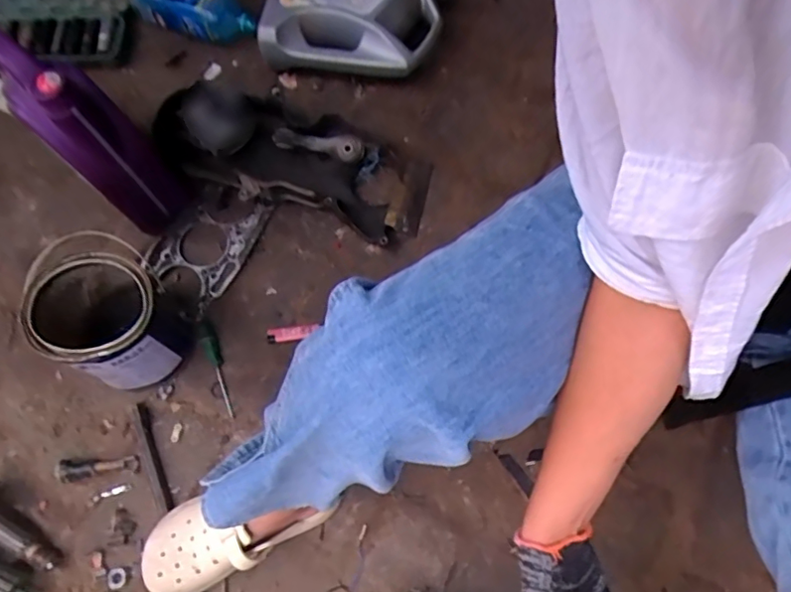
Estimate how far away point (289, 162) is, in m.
0.775
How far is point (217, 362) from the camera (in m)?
0.774
